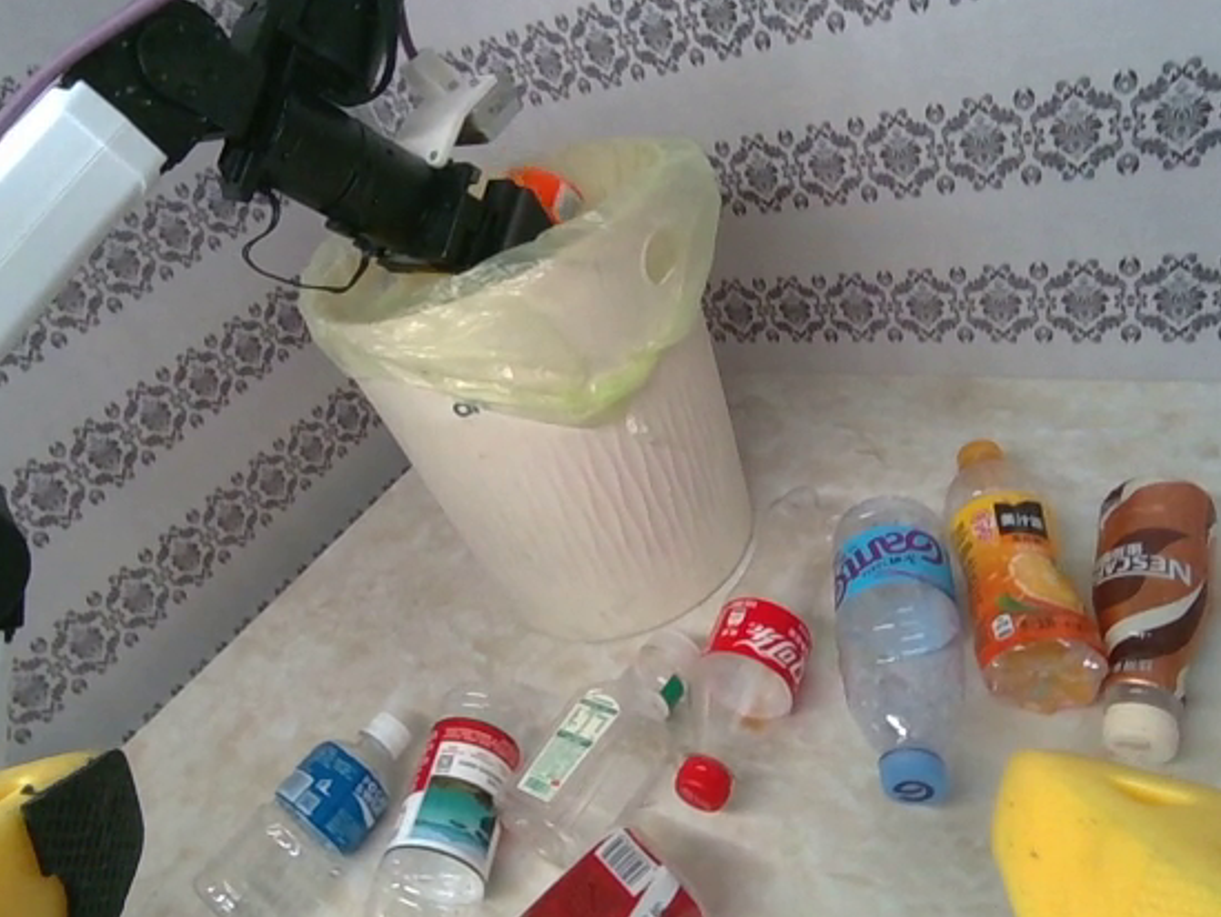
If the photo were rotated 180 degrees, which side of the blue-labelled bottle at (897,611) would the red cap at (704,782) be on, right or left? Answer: Right.
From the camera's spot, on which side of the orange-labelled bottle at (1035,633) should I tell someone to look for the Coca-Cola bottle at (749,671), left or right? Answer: Left.
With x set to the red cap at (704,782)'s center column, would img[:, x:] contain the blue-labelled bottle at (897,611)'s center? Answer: Yes.
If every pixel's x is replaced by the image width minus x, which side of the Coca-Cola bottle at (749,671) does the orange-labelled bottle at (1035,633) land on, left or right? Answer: Left.
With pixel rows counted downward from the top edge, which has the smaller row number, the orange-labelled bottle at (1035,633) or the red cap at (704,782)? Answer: The orange-labelled bottle.
